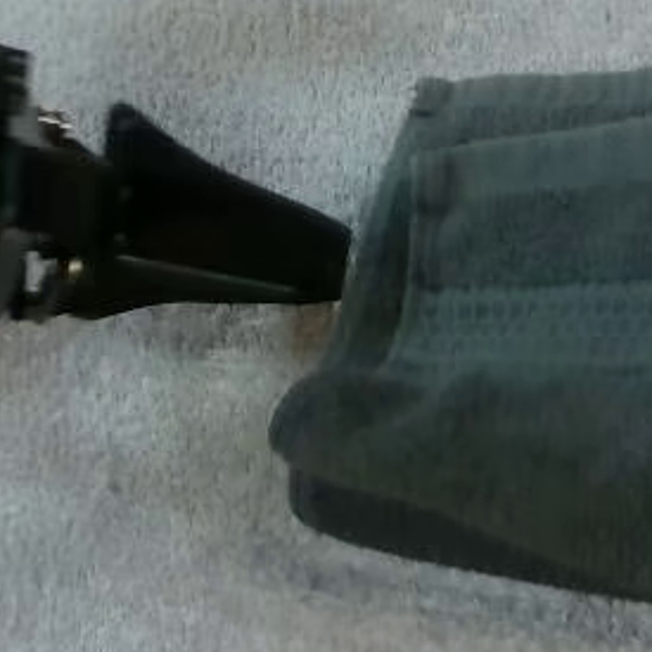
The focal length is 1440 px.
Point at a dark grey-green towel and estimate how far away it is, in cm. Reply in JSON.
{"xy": [589, 385], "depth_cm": 39.8}
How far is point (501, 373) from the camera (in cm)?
41.4
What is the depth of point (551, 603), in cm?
40.5
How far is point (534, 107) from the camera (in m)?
0.453
